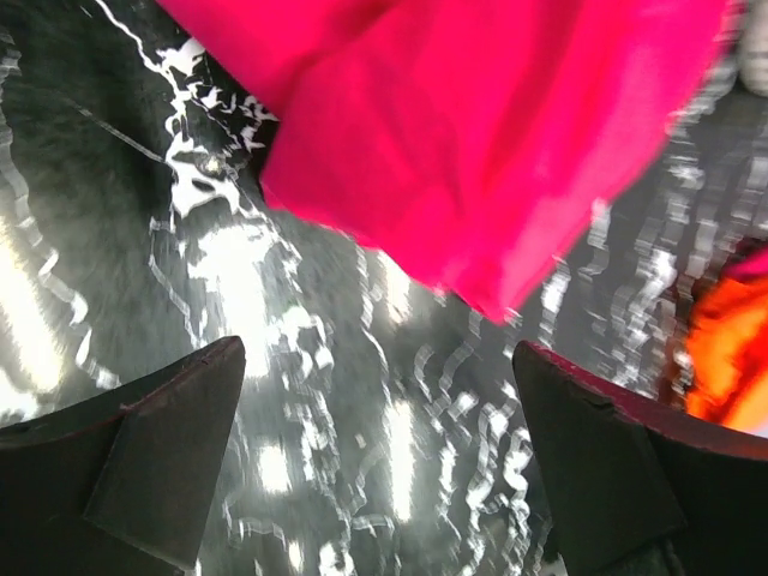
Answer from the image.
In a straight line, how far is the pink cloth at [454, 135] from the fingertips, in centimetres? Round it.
approximately 8 cm
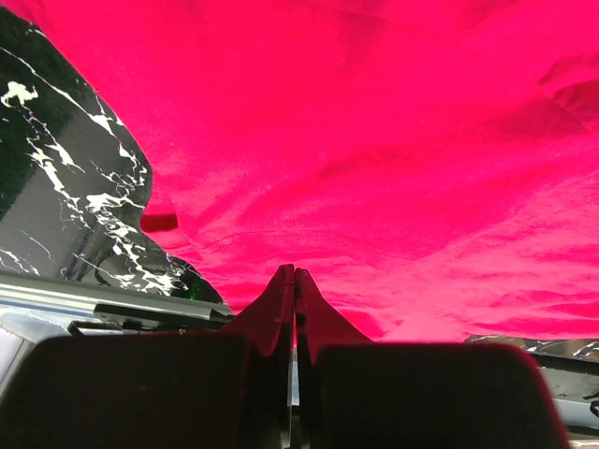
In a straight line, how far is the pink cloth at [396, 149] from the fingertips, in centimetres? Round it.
approximately 7 cm
